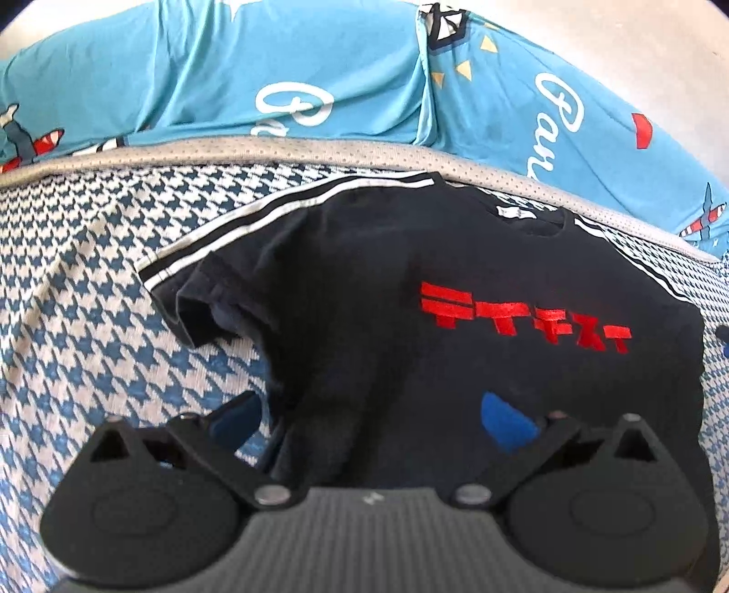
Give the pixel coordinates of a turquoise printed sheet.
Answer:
(228, 68)

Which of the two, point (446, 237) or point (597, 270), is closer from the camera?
point (446, 237)

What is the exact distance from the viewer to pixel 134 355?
0.540 ft

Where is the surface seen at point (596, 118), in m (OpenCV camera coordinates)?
(0.284, -0.247, 0.306)

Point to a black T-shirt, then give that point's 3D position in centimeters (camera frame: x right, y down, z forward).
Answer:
(455,364), at (4.9, 3.0, 19.6)

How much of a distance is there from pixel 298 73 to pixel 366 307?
0.811 ft

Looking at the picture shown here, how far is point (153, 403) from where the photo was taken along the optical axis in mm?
154

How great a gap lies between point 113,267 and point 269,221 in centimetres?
12.4

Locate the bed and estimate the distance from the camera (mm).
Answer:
(82, 319), 164 mm

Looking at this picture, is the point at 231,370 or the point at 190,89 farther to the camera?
the point at 190,89

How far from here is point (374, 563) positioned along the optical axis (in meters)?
0.042

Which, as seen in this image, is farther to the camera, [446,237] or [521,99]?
[521,99]

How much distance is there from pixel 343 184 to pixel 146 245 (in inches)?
6.37

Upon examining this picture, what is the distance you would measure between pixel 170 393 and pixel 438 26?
38.1 cm

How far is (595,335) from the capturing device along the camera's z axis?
23.9 cm

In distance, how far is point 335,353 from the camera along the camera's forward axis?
175mm

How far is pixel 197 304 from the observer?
0.145 metres

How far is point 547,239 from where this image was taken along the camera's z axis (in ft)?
0.923

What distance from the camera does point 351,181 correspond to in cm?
26.2

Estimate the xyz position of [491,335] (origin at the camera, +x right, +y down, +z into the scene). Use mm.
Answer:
(79, 14, 213)
